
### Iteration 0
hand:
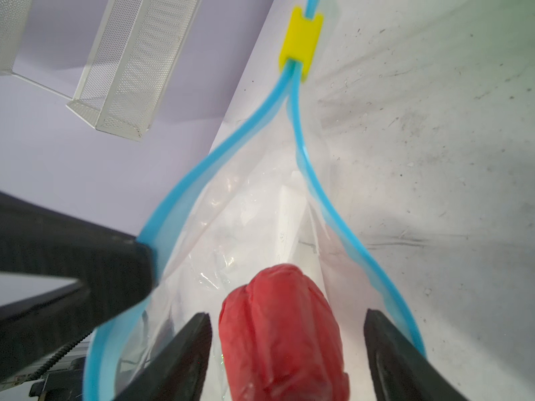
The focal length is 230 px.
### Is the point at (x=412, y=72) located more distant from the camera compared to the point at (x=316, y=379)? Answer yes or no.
Yes.

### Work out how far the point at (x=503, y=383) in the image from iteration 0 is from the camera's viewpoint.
About 103mm.


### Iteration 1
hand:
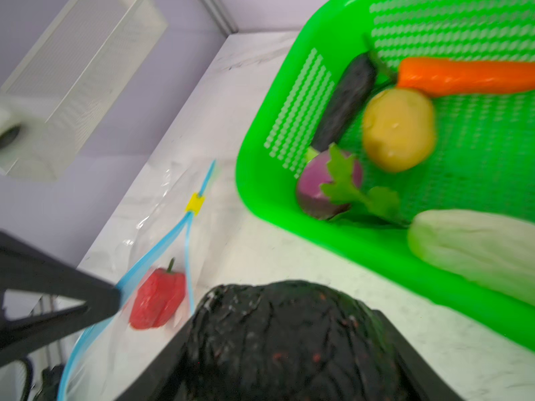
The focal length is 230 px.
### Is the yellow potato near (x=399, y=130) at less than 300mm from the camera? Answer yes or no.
Yes.

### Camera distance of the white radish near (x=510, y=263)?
About 138mm.

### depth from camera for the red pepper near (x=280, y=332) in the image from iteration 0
About 81mm.

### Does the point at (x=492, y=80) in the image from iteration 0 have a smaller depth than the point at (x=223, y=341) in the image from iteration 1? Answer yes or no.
No.


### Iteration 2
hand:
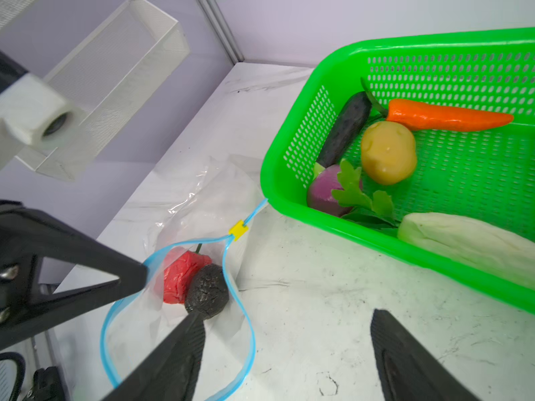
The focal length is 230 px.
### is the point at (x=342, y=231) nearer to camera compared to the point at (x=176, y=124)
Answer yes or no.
Yes.

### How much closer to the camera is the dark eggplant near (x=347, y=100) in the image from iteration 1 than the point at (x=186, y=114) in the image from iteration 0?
243mm.

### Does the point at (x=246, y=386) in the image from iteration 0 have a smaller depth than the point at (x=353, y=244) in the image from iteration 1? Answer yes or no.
Yes.

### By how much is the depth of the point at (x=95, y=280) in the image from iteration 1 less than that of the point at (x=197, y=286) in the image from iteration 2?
163mm.

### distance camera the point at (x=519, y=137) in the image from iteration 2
About 251mm.

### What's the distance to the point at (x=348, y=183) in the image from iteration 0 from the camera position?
About 201mm.

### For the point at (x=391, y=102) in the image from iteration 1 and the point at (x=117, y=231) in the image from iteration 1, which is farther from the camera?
The point at (x=117, y=231) in the image from iteration 1.

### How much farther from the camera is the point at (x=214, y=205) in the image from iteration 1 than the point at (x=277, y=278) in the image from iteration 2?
60mm.

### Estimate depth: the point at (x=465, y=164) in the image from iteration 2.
About 266mm.

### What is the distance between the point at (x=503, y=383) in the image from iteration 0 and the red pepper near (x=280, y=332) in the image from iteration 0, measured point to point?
About 119mm.

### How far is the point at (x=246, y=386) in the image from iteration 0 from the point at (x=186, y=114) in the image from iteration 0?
About 517mm.

